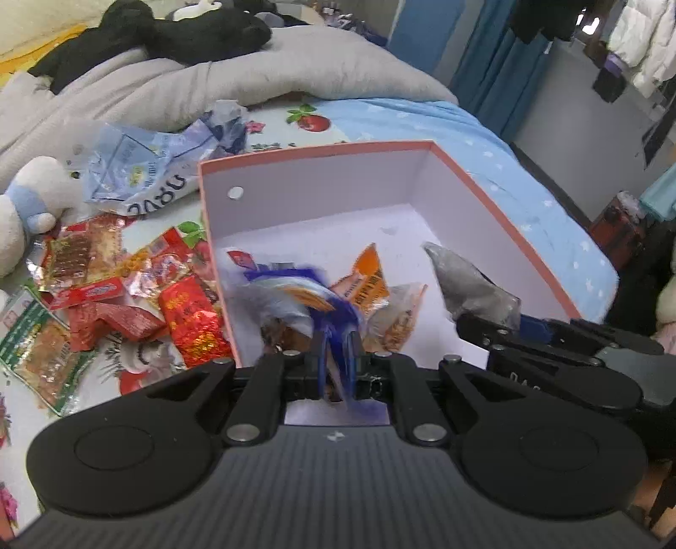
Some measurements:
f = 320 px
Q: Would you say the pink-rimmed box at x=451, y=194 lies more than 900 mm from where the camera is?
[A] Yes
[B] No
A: [B] No
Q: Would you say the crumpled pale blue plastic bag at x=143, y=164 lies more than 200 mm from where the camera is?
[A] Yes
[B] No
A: [A] Yes
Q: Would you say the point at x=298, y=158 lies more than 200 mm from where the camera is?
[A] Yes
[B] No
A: [A] Yes
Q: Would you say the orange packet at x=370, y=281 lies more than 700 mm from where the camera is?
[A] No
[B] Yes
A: [A] No
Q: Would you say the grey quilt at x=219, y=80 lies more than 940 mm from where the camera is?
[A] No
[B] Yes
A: [A] No
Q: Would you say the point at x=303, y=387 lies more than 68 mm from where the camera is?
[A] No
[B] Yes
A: [B] Yes
